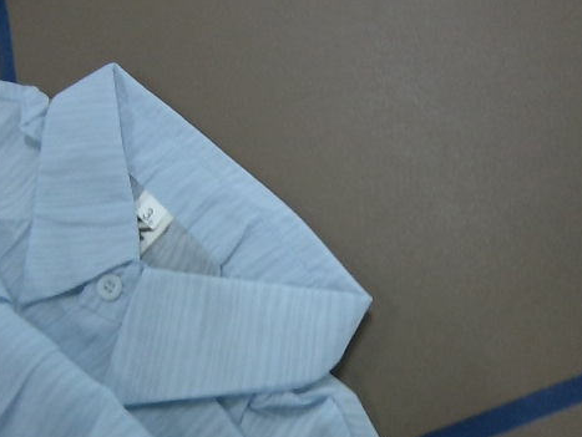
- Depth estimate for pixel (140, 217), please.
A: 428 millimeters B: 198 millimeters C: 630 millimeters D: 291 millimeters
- D
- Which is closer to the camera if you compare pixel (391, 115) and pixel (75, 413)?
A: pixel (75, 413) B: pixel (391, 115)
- A
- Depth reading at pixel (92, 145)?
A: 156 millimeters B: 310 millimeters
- B
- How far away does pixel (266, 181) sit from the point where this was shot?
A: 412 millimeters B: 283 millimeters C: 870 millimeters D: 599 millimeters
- B
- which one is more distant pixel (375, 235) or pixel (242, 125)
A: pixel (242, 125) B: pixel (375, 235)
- A
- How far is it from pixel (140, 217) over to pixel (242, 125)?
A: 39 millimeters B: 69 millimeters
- B
